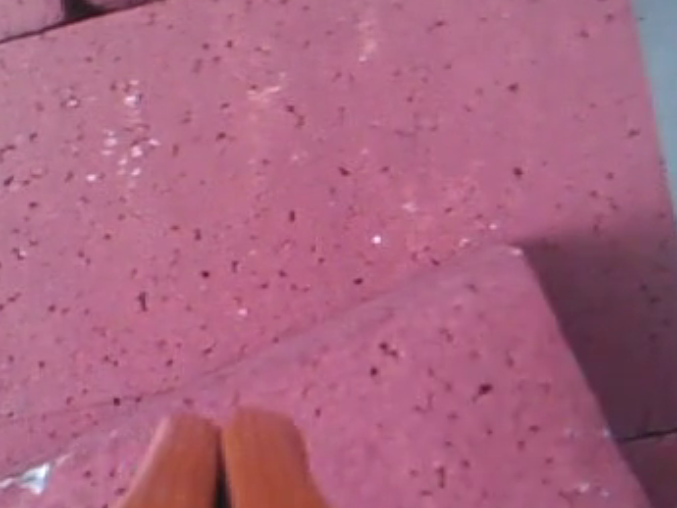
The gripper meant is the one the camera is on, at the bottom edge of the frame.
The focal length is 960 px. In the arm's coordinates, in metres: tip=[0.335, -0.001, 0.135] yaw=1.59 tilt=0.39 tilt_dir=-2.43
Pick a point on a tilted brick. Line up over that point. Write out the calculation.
Tilted brick: pixel (430, 465)
Where the gripper would land: (293, 394)
Offset right in the picture ≈ 0.024 m
Offset up in the picture ≈ -0.010 m
Picture right, in the arm's axes = (cos(yaw), sin(yaw)) = (cos(1.59), sin(1.59)) = (-0.019, 1.000)
Picture up, in the arm's axes = (-sin(yaw), cos(yaw)) = (-1.000, -0.019)
Move = offset right × picture right + offset up × picture up = 0.024 × (-0.019, 1.000) + (-0.010) × (-1.000, -0.019) = (0.010, 0.024) m
New position = tip + move = (0.335, -0.001) + (0.010, 0.024) = (0.345, 0.023) m
Distance to move = √(0.010² + 0.024²) = 0.026 m
Lined up before moving (within 0.02 m)? 0.026 ≥ 0.02, so no
